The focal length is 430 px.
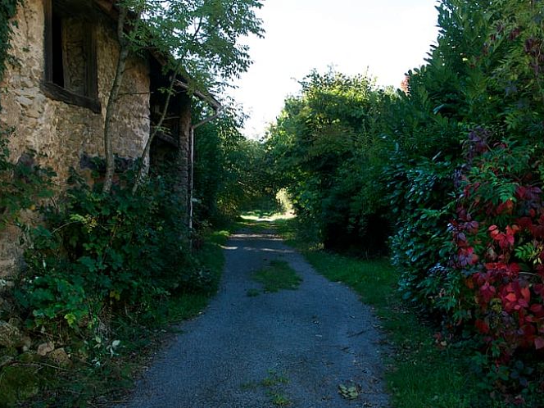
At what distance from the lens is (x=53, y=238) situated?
4983 mm

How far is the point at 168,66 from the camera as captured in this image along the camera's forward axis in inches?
258

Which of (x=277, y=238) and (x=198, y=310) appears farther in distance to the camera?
(x=277, y=238)

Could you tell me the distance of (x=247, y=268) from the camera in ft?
38.3

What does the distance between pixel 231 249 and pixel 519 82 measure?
1299 centimetres

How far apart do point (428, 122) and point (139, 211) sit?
401 cm

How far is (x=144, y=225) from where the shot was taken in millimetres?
6209

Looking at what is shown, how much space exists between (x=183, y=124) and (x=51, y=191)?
712cm

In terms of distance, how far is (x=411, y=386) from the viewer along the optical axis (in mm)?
3952

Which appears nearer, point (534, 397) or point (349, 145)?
point (534, 397)

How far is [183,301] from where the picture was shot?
728 centimetres

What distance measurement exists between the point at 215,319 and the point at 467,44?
5.12 meters

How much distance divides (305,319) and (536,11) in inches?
191

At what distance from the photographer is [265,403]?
3778 mm

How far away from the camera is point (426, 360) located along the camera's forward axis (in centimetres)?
455

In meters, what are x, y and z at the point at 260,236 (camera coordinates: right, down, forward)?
(-0.64, 1.74, 23.12)

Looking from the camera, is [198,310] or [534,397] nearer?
[534,397]

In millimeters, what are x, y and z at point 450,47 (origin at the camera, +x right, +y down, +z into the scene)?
(2353, -2060, 5637)

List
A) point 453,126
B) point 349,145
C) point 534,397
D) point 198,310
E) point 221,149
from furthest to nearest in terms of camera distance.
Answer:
1. point 221,149
2. point 349,145
3. point 198,310
4. point 453,126
5. point 534,397

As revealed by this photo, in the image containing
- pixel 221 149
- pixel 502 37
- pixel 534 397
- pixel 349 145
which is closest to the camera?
pixel 534 397

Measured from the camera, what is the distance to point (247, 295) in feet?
27.1

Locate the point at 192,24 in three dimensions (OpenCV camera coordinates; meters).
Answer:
(-1.12, -2.55, 6.11)

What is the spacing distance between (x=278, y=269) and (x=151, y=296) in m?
5.60
